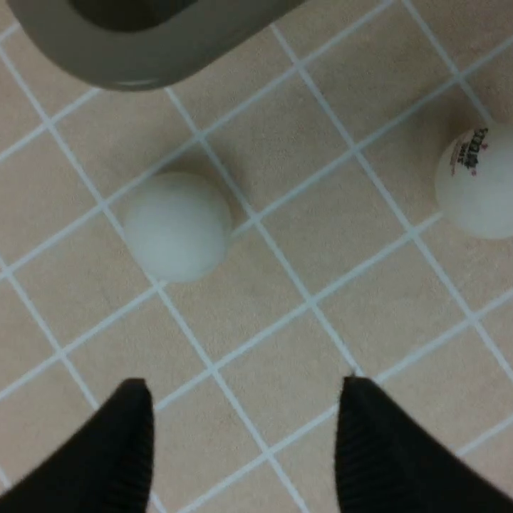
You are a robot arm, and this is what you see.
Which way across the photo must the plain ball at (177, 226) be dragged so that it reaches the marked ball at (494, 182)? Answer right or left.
right

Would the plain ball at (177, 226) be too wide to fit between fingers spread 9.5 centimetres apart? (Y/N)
N

